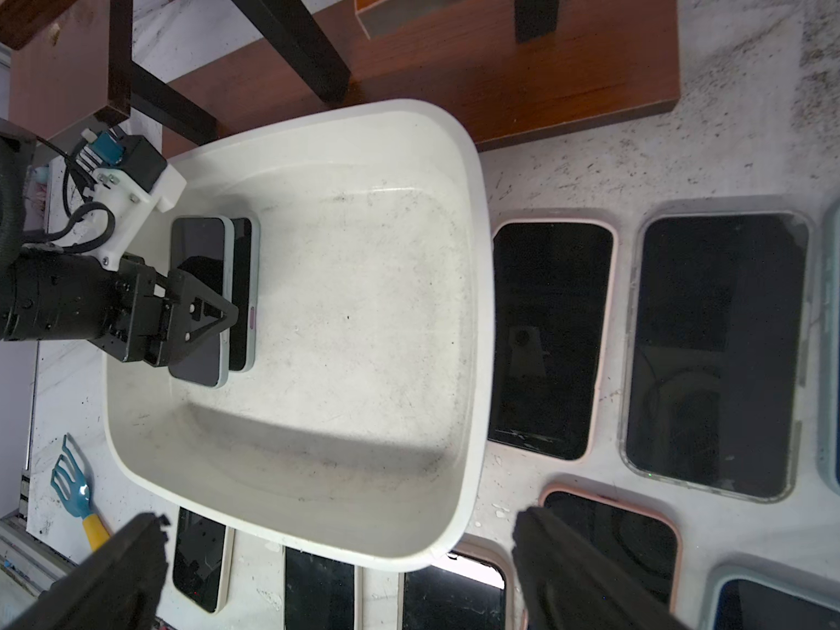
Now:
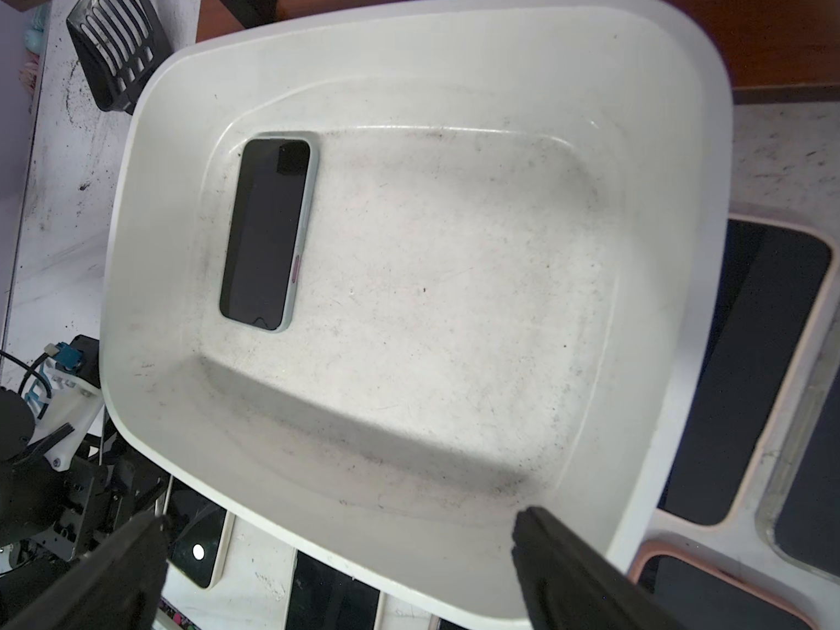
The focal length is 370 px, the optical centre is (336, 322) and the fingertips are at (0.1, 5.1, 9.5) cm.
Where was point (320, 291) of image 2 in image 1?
[273, 332]
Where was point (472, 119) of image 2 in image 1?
[361, 184]
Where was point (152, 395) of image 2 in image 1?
[148, 439]
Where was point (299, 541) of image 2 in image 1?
[270, 534]
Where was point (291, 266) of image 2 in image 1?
[248, 316]
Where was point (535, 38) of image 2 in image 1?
[373, 131]
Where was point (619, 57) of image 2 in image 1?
[425, 136]
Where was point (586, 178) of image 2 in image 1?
[445, 214]
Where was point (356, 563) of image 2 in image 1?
[309, 539]
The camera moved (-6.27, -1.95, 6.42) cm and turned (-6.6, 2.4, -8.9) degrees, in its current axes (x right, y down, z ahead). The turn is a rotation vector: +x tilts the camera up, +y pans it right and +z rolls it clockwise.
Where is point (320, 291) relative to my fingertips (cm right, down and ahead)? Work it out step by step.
Same point in image 1: (273, 332)
Lens distortion: small
With the camera's turn undone = (273, 332) rotated by (6.6, -2.4, 8.9) degrees = (259, 278)
Shift in x = 259 - 320 = -61 px
Pixels from centre = 259 - 336 = -77 px
Depth = (focal length × move right - pixels from centre × move ahead) / shift = (370 × (-6.27) - (-77) × 6.42) / (-61) = (-2319.9 - (-494.34)) / (-61) = -1825.56 / (-61) = 29.9 cm
Right of the camera ≈ -1.4 cm
Down from the camera ≈ -2.3 cm
Offset = (right, down, depth) - fingertips = (-1.4, -2.3, 29.9) - (0.1, 5.1, 9.5) = (-1.5, -7.4, 20.4) cm
Between the fingers? no
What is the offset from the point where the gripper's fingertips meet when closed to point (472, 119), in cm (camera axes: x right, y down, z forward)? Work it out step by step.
Same point in image 1: (361, 184)
Lens distortion: small
With the camera's turn undone = (361, 184) rotated by (6.6, -2.4, 8.9) degrees = (372, 138)
Shift in x = 372 - 472 = -100 px
Pixels from centre = 372 - 336 = 36 px
Depth = (focal length × move right - pixels from centre × move ahead) / shift = (370 × (-6.27) - 36 × 6.42) / (-100) = (-2319.9 - 231.12) / (-100) = -2551.02 / (-100) = 25.5 cm
Right of the camera ≈ 9.4 cm
Down from the camera ≈ -13.0 cm
Offset = (right, down, depth) - fingertips = (9.4, -13.0, 25.5) - (0.1, 5.1, 9.5) = (9.3, -18.1, 16.0) cm
Between the fingers? no
